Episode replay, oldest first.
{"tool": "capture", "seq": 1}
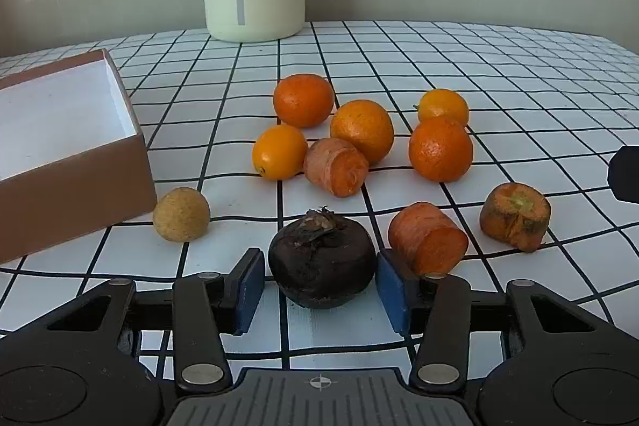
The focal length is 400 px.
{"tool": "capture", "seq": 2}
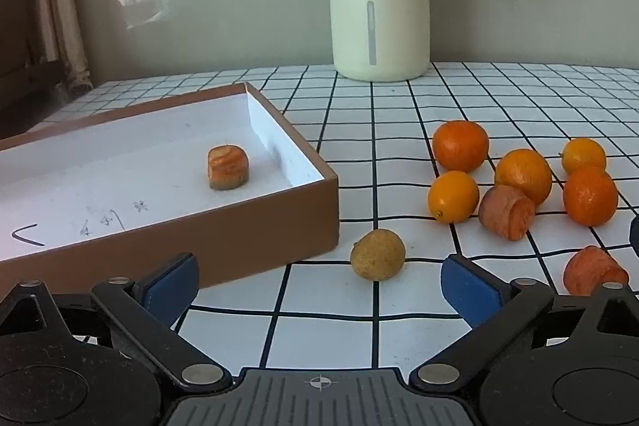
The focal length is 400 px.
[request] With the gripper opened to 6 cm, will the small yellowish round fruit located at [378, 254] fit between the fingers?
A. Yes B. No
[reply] A. Yes
